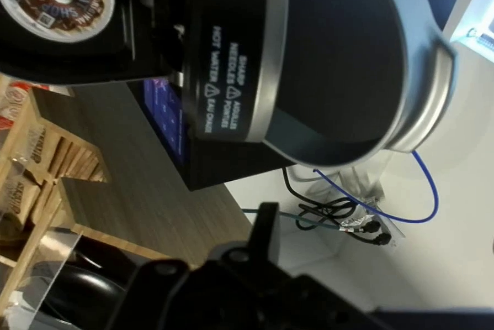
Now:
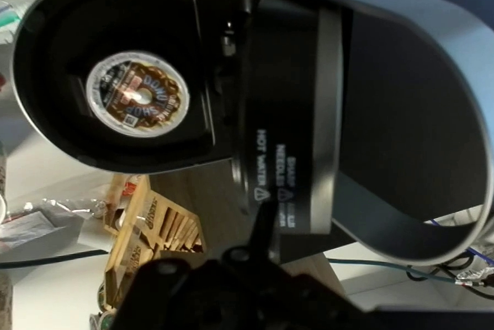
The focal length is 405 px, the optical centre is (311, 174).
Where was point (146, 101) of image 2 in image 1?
[65, 0]
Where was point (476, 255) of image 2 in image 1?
[358, 204]
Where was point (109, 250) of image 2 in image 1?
out of view
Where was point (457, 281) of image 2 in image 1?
[341, 228]
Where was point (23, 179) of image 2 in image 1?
out of view
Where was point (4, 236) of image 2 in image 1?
out of view
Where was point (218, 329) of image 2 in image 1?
on the gripper
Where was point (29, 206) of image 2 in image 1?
out of view
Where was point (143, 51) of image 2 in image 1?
out of view
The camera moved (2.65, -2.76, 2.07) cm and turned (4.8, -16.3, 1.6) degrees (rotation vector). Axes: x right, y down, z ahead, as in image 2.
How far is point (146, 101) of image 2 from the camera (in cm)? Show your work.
Match in image 1: (65, 0)
Lens distortion: small
Without the rotation = (65, 0) rotated by (-4.8, 16.3, -1.6) degrees = (204, 61)
Disparity in x = 204 − 146 = 58 px
Pixels from centre = 204 − 311 = -107 px
Depth = (focal length × move right − pixels from centre × move ahead) ÷ disparity = (405 × 2.65 − (-107) × 2.07) ÷ 58 = (1073.25 − (-221.49)) ÷ 58 = 1294.74 ÷ 58 = 22.3 cm
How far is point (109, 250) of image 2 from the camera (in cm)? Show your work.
Match in image 1: out of view, so can't triangulate
Estimated depth ≈ 59.2 cm
